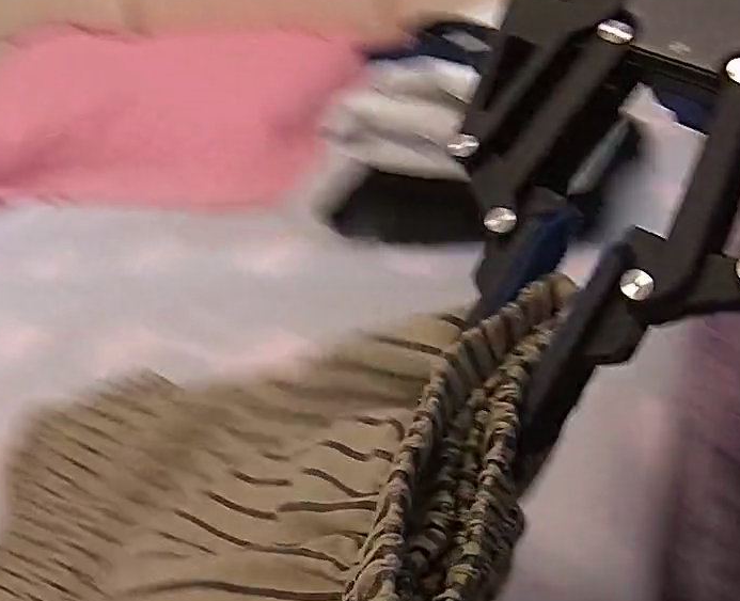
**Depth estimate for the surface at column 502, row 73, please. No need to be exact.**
200 mm

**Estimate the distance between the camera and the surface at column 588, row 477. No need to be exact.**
374 mm

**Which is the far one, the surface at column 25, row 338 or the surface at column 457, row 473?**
the surface at column 25, row 338

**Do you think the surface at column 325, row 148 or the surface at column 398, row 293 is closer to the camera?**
the surface at column 398, row 293

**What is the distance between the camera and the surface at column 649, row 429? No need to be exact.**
396 mm

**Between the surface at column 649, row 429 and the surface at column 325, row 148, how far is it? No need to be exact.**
561 mm

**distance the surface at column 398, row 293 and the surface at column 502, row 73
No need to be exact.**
364 mm

